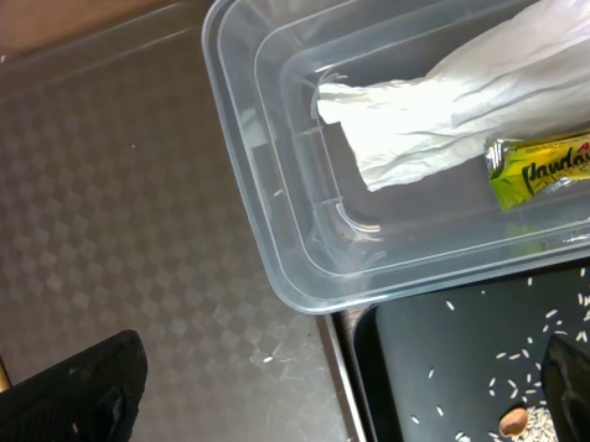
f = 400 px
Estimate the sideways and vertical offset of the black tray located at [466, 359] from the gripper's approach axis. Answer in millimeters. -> right: 81, down: 116
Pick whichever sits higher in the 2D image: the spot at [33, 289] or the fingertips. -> the spot at [33, 289]
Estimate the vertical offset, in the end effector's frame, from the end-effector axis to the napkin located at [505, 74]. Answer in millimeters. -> up: 53
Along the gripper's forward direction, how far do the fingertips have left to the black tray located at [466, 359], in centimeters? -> 12.6
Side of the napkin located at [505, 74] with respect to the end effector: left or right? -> right
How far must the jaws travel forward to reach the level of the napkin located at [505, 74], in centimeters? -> 15.8
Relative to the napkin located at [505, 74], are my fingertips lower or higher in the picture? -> lower
